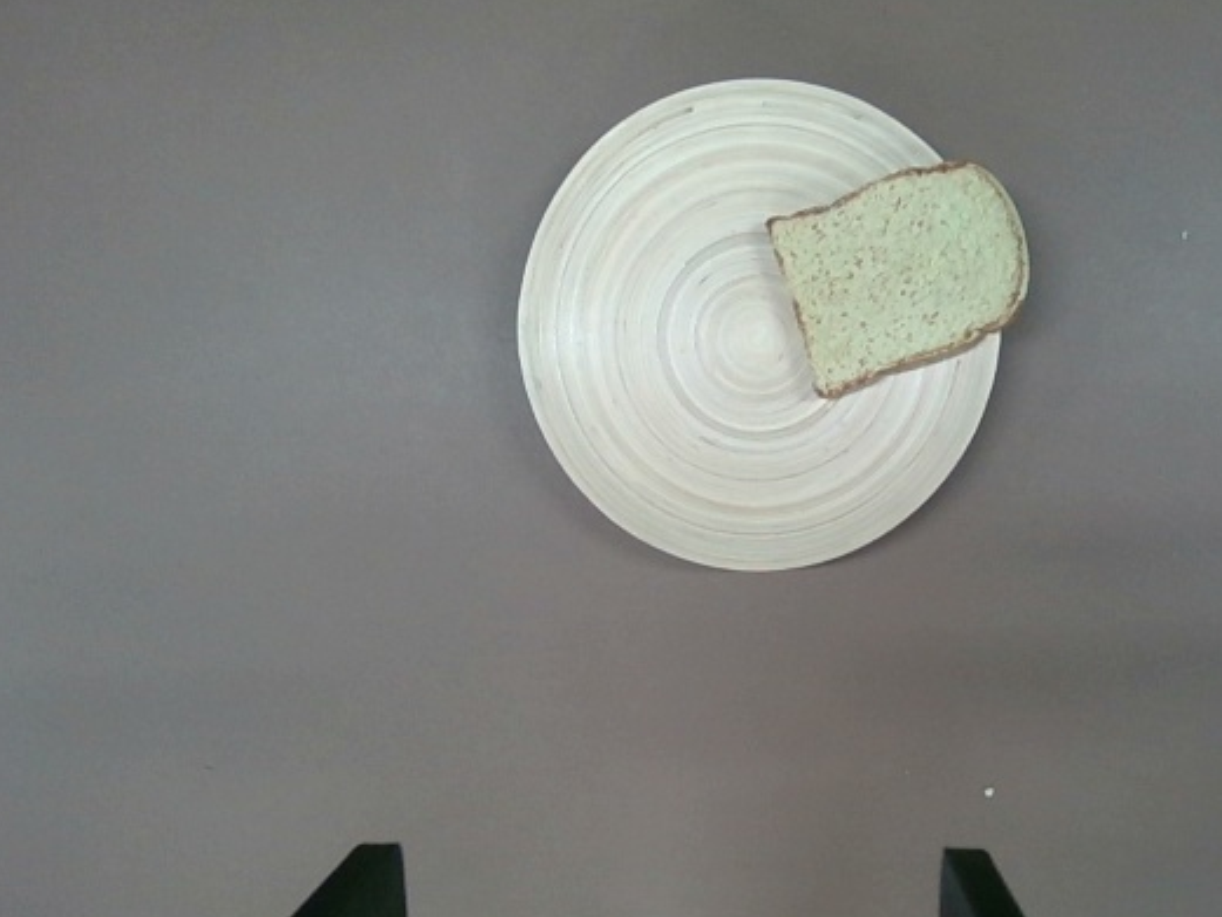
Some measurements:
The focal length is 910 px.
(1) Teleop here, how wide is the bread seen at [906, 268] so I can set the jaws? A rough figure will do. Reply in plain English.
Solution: 14 cm wide.
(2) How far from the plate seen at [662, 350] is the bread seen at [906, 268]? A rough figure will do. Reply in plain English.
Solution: It comes to 17 cm.
